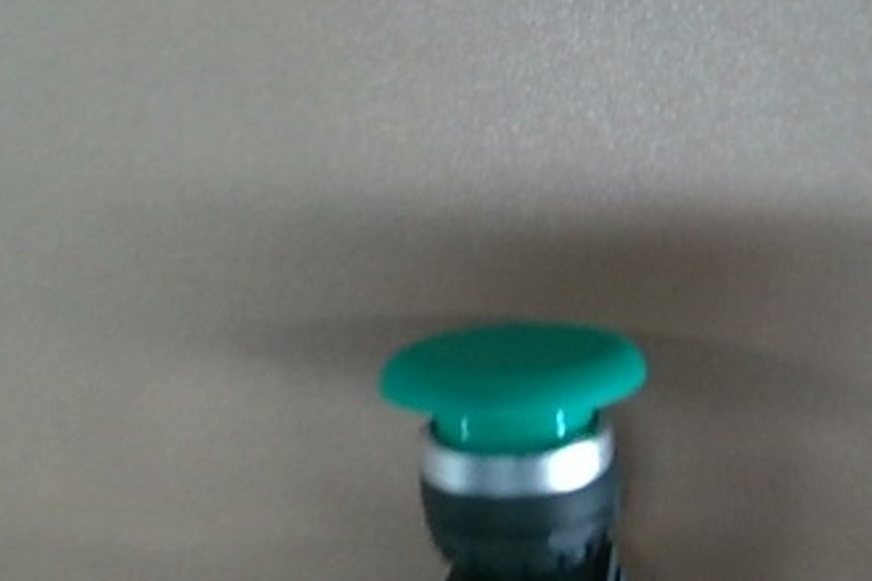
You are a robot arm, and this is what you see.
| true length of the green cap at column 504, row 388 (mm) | 36 |
